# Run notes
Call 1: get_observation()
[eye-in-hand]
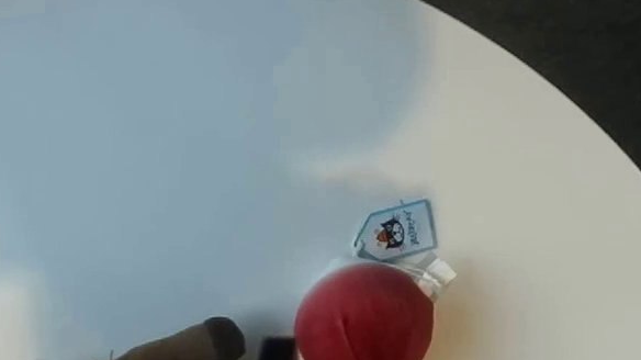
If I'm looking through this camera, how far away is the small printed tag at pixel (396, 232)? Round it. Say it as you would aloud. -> fifty centimetres
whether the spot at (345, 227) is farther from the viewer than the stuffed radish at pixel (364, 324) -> yes
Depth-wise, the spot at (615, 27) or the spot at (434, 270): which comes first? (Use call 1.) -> the spot at (434, 270)
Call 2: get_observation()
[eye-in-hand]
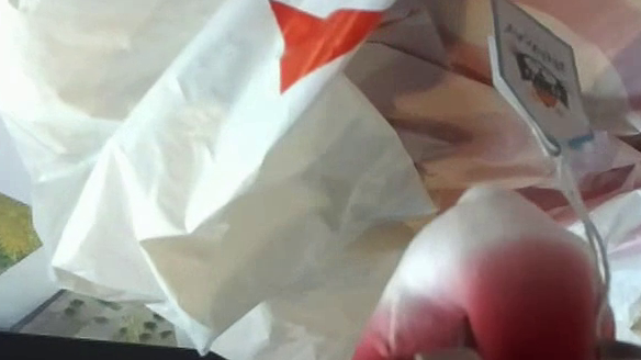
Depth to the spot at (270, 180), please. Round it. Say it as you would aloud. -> twenty-nine centimetres
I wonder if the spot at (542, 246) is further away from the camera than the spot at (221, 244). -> no
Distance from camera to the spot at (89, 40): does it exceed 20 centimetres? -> yes
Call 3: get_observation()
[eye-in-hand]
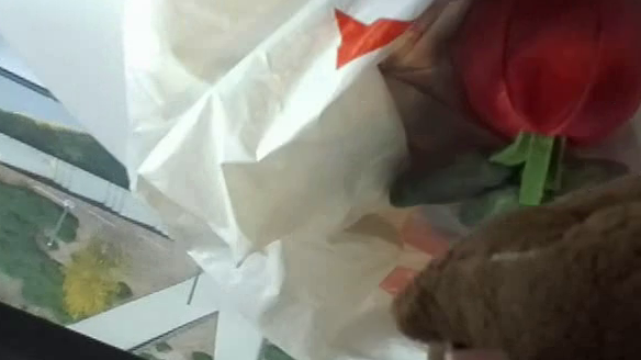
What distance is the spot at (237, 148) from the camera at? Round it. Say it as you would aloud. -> thirty-seven centimetres
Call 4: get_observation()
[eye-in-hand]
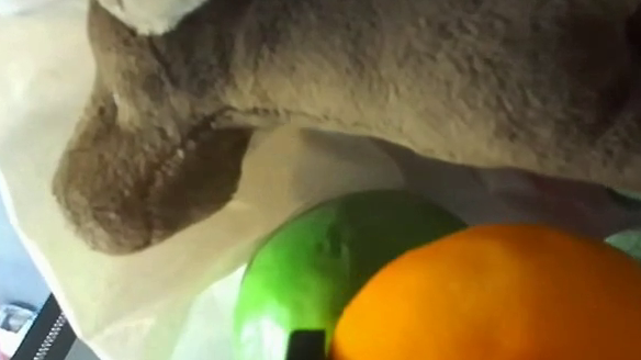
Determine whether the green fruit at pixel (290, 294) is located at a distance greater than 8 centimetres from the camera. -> yes
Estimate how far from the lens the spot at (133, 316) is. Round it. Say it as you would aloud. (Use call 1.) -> forty-eight centimetres
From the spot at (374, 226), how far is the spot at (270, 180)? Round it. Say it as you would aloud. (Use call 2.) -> eight centimetres
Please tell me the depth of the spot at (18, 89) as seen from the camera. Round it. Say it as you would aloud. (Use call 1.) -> forty-six centimetres
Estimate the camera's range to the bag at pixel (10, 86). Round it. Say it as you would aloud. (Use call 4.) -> nineteen centimetres
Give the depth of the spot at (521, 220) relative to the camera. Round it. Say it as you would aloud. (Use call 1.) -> fifty centimetres
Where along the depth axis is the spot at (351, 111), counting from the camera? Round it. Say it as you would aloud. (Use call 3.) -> thirty-seven centimetres
